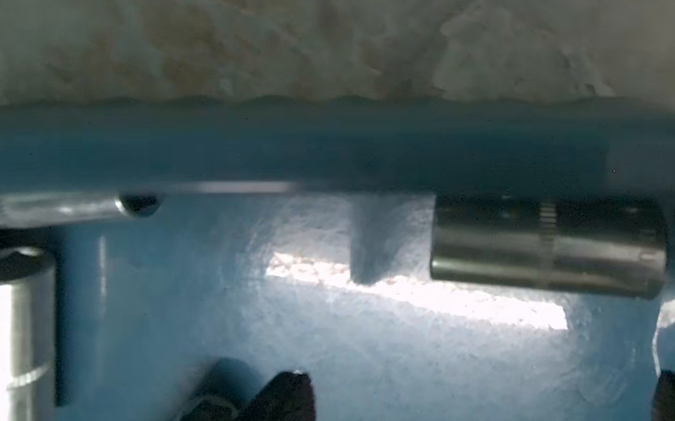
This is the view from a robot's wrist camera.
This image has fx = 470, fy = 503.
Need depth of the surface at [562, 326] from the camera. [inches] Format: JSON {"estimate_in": 4.4}
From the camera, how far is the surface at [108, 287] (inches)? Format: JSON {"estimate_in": 5.4}
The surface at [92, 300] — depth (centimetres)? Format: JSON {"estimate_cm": 14.0}
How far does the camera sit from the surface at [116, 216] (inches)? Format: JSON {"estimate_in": 4.9}
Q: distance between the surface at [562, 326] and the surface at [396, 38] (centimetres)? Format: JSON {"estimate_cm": 7.6}
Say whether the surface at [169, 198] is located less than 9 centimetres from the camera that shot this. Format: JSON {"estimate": false}
